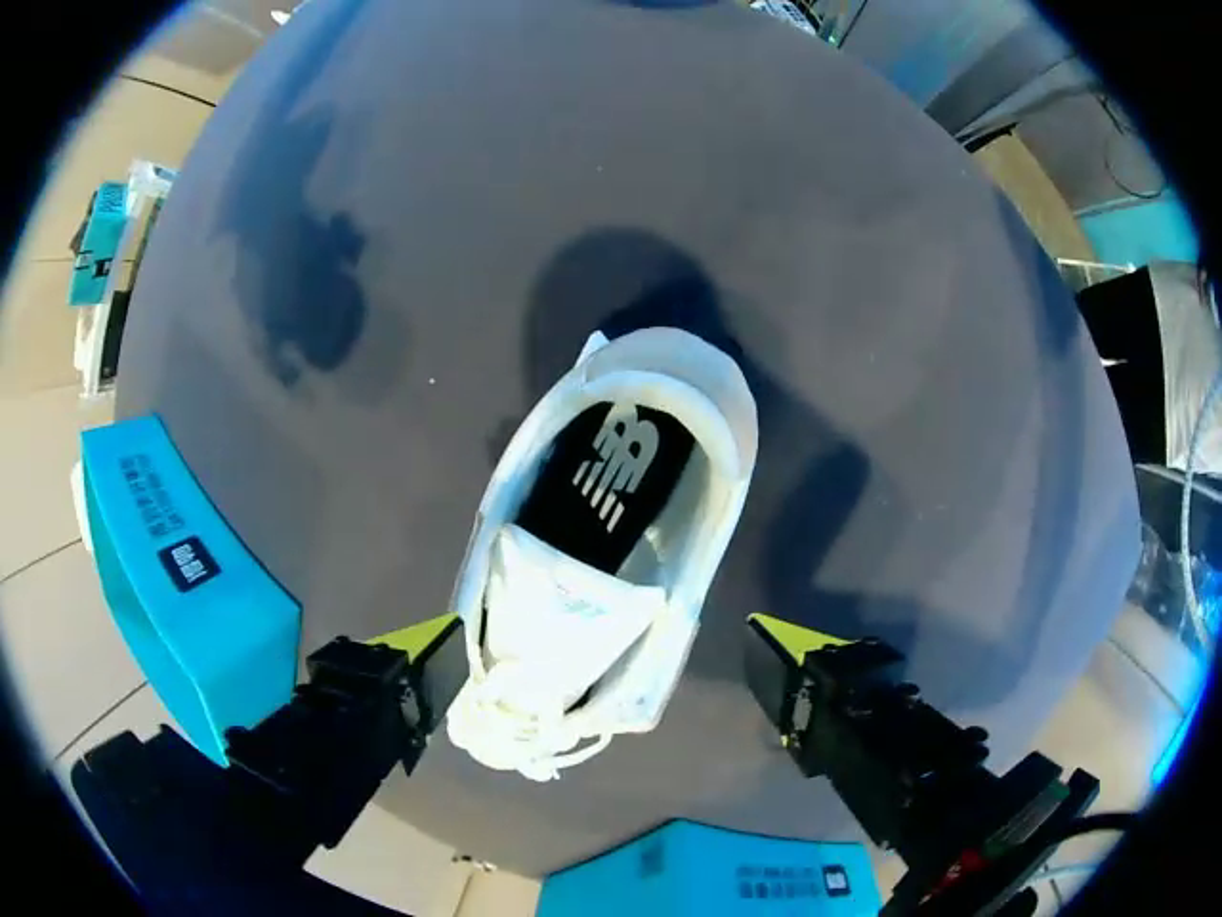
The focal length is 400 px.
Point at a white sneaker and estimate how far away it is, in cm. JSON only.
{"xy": [617, 491], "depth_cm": 18.2}
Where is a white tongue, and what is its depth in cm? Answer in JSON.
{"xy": [566, 619], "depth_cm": 13.6}
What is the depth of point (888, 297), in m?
0.185
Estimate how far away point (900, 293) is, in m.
0.184
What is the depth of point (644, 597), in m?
0.136
